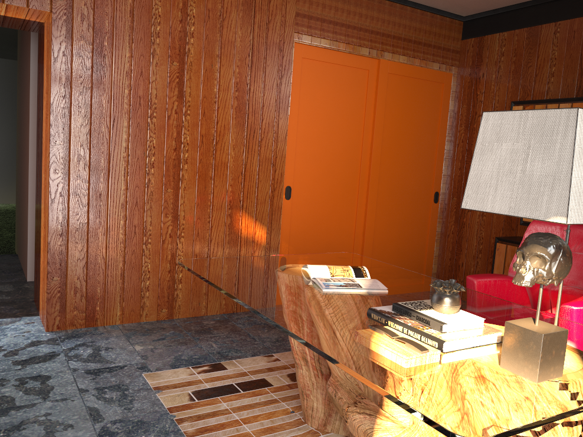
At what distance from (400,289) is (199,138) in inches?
74.8

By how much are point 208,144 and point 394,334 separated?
2.41 metres

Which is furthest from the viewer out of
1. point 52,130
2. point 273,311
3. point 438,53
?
point 438,53

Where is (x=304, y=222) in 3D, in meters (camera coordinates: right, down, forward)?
(0.10, 0.03, 4.25)

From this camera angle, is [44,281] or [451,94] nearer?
[44,281]

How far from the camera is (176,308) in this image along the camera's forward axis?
147 inches

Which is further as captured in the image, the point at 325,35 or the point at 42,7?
the point at 325,35

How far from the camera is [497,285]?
9.00 ft

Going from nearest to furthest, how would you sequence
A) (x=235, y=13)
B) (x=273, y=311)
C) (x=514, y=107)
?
(x=273, y=311) < (x=235, y=13) < (x=514, y=107)

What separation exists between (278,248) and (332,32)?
174cm

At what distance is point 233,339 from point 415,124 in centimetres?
255

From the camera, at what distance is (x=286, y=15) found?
3.86m

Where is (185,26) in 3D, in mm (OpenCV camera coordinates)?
(-707, -1280, 3482)

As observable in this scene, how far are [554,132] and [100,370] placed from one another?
2.47 meters

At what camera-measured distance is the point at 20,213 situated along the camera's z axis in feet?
16.7

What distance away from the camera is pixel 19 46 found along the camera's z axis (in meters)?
5.28

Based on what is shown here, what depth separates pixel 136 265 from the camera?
3533mm

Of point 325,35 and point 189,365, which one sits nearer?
point 189,365

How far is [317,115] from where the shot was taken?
4.18 m

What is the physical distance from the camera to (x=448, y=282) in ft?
6.02

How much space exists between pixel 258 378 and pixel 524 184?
1.94m

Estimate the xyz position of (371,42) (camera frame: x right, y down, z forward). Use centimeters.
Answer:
(65, -145, 429)

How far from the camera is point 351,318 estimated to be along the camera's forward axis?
75.4 inches
